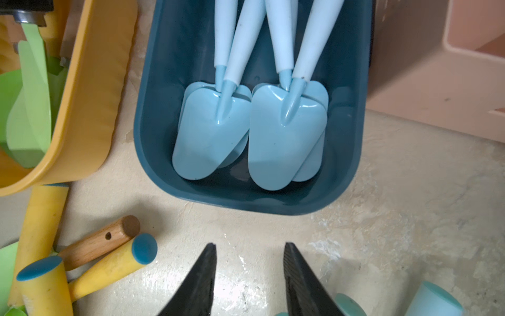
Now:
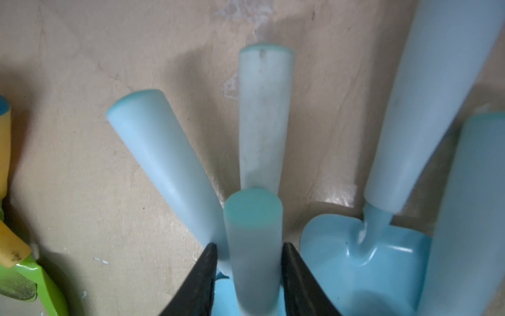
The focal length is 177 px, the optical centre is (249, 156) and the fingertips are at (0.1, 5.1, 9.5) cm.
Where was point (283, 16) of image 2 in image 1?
[345, 260]
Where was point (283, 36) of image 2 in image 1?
[343, 271]
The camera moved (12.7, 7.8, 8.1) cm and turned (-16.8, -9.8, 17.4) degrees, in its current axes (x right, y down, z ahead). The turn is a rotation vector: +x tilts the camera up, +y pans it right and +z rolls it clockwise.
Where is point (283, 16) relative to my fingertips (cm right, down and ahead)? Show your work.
In image 1: (345, 260)
Lens distortion: small, but non-square pixels can throw off triangulation
Estimated depth ≈ 9.4 cm
Right of the camera ≈ 1.8 cm
Down from the camera ≈ -6.9 cm
From the fingertips = (right, down, depth) - fingertips = (1.8, -6.9, 9.4) - (0.1, 5.1, 9.5) = (1.7, -12.0, -0.1) cm
Between the fingers? no
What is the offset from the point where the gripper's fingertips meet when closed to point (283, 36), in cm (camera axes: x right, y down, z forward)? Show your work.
In image 1: (343, 271)
Lens distortion: small, but non-square pixels can throw off triangulation
Estimated depth ≈ 9.6 cm
Right of the camera ≈ 1.8 cm
Down from the camera ≈ -6.0 cm
From the fingertips = (right, down, depth) - fingertips = (1.8, -6.0, 9.6) - (0.1, 5.1, 9.5) = (1.7, -11.1, 0.1) cm
Between the fingers? no
